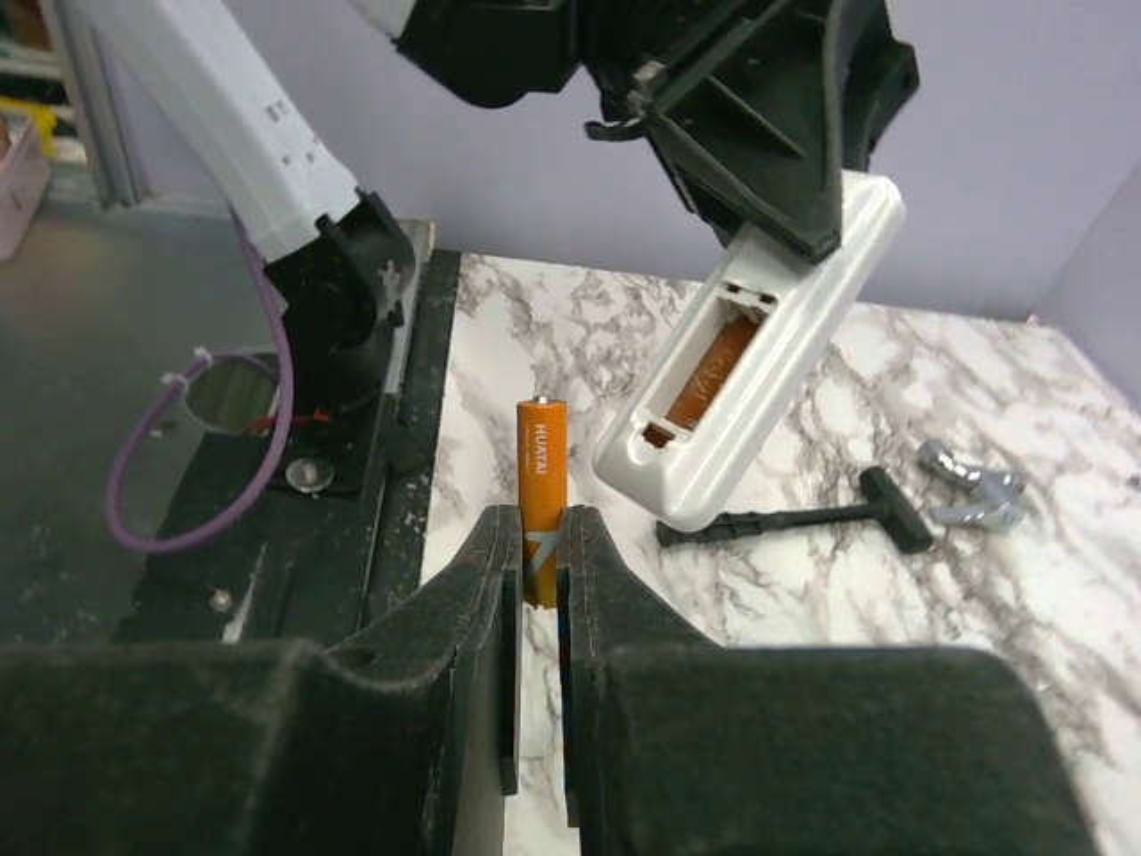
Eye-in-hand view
How long does the orange battery at (541, 418) measure from end to end?
[A] 44 millimeters
[B] 26 millimeters

[A] 44 millimeters

What's the z-distance of the orange battery at (541, 418) from the camera?
[A] 94 millimeters
[B] 140 millimeters

[B] 140 millimeters

